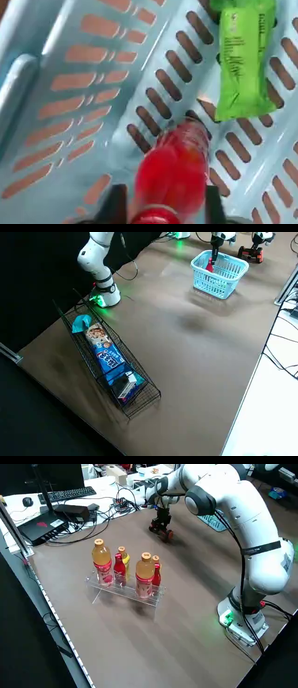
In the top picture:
<question>To get my fingers lined up with the blue basket at pixel <13, 107>, which way and how far do I move sideways? [mm] Tell me briefly.</question>
<answer>It comes to 76 millimeters left.</answer>
<question>Is the target, the green snack at pixel <244, 62>, left or right of where the fingers are? Tell me briefly.</question>
<answer>The answer is right.</answer>
<question>To point my fingers straight at the blue basket at pixel <13, 107>, up or down in my image? Tell me briefly.</question>
<answer>Up, in the camera frame.</answer>
<question>How much does the wrist need to advance for the fingertips to be even with the upright cola bottle at pixel <167, 180>? [mm] Tell me briefly.</question>
<answer>It's 11 millimeters.</answer>
<question>Along the gripper's axis, how far is the green snack at pixel <244, 62> ahead of the jaws? [mm] Tell me briefly.</question>
<answer>117 millimeters ahead.</answer>
<question>Please report the up or down distance, in the wrist camera image, between the gripper's pointing line and the upright cola bottle at pixel <167, 180>. [mm] Tell me briefly.</question>
<answer>Shift 5 millimeters up to line up.</answer>
